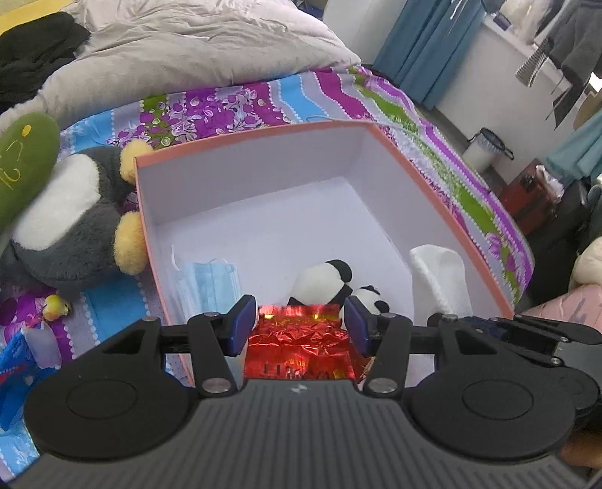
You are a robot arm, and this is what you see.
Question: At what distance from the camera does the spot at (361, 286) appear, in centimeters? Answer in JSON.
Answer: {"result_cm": 35.2}

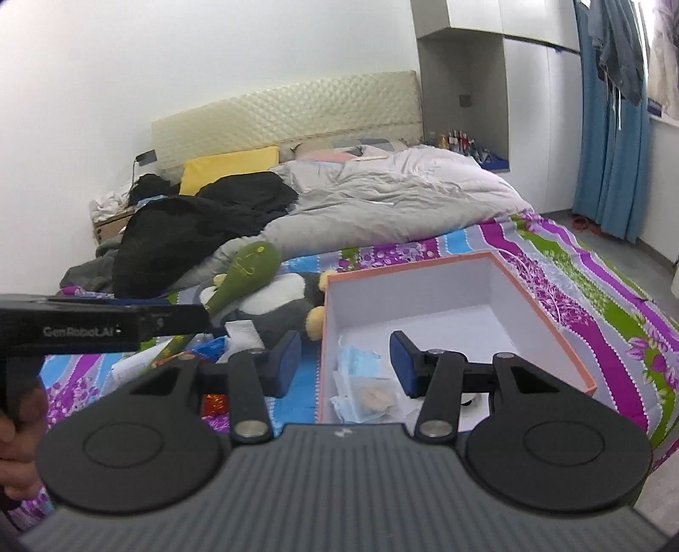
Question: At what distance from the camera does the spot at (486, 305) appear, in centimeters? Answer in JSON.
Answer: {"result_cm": 56.8}

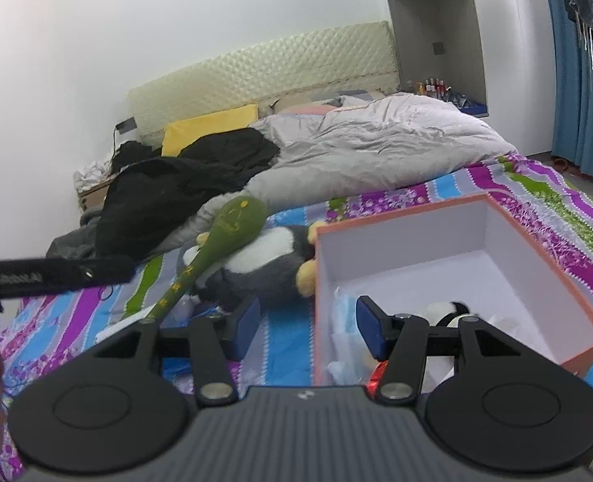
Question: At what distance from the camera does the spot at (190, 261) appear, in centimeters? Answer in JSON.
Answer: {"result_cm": 54.8}

